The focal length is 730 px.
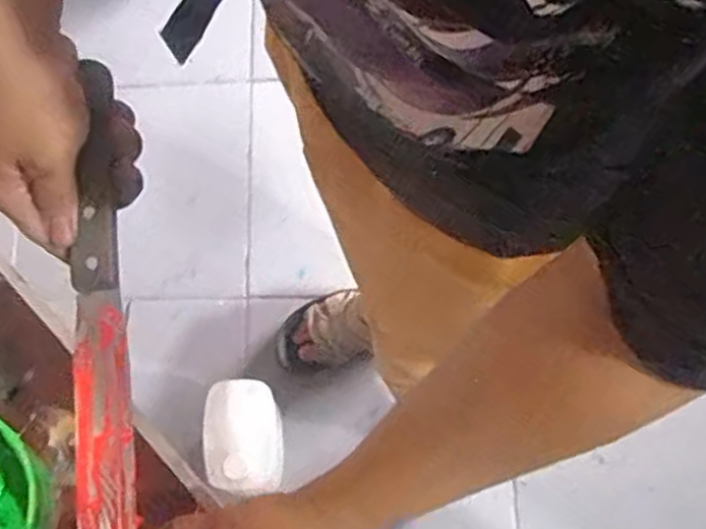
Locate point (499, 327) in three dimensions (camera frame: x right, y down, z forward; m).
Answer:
(0.063, 0.028, 0.332)

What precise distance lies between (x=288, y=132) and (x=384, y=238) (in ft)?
2.64

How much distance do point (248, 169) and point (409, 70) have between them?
3.026ft

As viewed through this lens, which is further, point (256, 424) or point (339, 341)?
point (339, 341)

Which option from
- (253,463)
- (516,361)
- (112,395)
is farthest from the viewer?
(253,463)

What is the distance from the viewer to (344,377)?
1.14 meters

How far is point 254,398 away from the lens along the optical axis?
0.92m

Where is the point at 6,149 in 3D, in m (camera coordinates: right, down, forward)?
(-0.166, -0.055, 0.337)

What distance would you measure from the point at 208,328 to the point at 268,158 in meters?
0.32

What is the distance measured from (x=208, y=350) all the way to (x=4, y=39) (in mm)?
870

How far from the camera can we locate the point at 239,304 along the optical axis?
1.20 m

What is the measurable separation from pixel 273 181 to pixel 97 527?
3.121ft

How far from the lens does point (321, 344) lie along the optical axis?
1.14 meters

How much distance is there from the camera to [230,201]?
124.4 cm

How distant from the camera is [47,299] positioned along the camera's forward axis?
0.48m

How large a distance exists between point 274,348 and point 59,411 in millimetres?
706

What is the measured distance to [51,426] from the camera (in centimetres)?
44.5

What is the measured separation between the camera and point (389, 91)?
1.246ft

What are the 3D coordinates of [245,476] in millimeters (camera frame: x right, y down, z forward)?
(-132, 259, 871)

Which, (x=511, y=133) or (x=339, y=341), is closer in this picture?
(x=511, y=133)

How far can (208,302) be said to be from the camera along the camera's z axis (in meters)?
1.19

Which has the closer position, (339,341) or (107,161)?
(107,161)

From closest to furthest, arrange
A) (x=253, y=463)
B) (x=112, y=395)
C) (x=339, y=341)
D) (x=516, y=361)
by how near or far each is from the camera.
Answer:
(x=516, y=361), (x=112, y=395), (x=253, y=463), (x=339, y=341)
